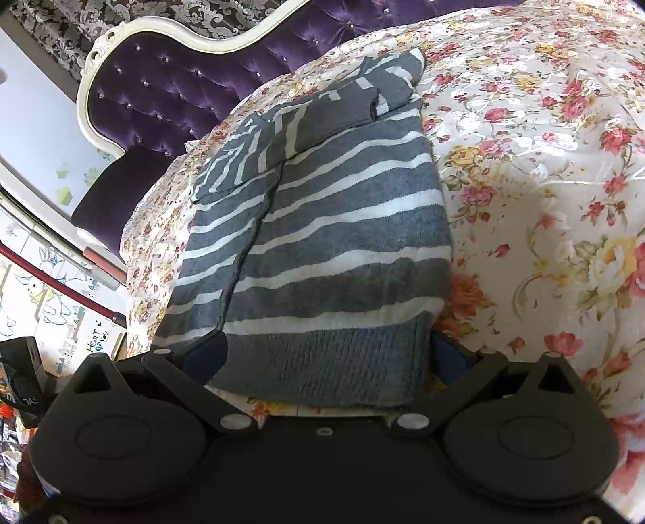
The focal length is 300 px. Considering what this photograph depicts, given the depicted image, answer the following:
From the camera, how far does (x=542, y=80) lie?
191 mm

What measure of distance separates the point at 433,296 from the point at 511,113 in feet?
0.590

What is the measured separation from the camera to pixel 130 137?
78.2 centimetres

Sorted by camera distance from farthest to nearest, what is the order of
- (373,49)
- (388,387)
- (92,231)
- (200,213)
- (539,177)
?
(92,231), (373,49), (200,213), (539,177), (388,387)

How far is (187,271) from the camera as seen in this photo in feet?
1.182

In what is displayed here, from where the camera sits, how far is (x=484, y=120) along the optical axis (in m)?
0.209

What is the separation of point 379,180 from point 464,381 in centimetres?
18.0

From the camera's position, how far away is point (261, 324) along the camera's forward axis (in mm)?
219

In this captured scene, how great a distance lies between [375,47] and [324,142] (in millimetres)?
316

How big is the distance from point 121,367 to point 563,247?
0.200m

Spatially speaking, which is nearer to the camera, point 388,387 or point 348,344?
point 388,387

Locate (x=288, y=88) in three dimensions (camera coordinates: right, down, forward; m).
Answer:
(-0.078, -0.361, 0.544)

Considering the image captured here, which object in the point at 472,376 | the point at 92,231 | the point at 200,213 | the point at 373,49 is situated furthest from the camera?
the point at 92,231

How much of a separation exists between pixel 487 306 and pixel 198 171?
0.533m

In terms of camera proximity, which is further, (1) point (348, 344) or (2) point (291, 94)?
(2) point (291, 94)

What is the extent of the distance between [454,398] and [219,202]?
0.384 m

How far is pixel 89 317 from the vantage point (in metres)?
1.147

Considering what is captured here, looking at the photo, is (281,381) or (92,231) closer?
(281,381)

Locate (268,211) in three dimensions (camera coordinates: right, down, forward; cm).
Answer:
(-5.9, -5.3, 30.2)

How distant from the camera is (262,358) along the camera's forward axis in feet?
0.660

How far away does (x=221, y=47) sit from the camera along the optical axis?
0.654m

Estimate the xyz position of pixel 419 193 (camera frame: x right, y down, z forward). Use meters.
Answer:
(0.063, -0.048, 0.194)

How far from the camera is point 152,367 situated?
7.3 centimetres
